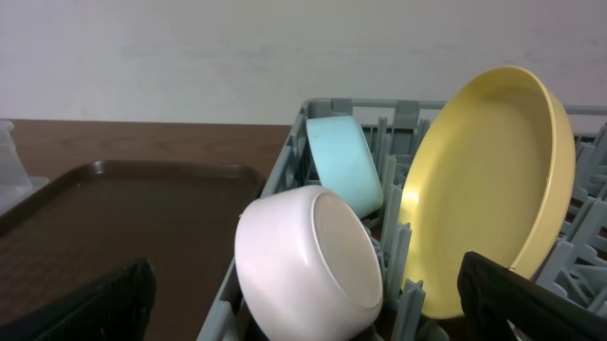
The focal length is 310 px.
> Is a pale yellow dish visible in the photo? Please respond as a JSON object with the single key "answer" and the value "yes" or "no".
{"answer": "yes"}
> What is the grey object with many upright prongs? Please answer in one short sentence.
It is a dish rack.
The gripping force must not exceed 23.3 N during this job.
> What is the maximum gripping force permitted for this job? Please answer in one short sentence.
The maximum permitted gripping force is 23.3 N.
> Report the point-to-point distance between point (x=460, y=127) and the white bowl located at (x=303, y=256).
20.4 cm
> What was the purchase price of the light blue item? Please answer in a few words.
Cannot be determined from the photo.
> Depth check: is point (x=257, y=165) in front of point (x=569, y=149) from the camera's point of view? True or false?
false
